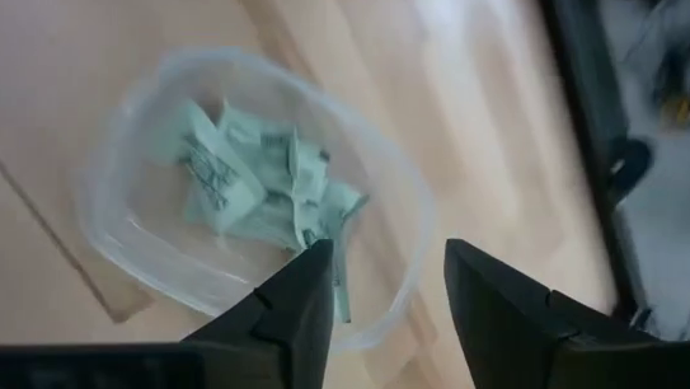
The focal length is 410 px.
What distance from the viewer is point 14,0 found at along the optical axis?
0.514 feet

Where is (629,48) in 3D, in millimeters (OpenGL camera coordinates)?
(1528, 781, -2138)

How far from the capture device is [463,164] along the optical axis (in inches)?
11.31

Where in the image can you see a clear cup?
(121, 239)

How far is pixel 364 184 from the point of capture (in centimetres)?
24.1

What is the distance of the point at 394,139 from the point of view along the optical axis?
9.99 inches

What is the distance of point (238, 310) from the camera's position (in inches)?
2.71

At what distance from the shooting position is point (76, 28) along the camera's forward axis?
167 mm

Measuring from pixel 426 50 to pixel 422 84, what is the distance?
2.3cm

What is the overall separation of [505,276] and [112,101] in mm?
168

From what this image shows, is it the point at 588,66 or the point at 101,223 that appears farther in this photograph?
the point at 588,66

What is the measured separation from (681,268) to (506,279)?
3.44 m

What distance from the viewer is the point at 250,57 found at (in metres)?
0.20

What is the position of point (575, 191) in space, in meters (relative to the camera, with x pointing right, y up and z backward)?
(0.209, 0.003, -0.366)

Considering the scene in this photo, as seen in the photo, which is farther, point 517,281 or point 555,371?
point 517,281

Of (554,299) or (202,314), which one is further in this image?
(202,314)

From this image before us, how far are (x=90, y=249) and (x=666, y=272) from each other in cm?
321.7

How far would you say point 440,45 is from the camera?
27.1cm
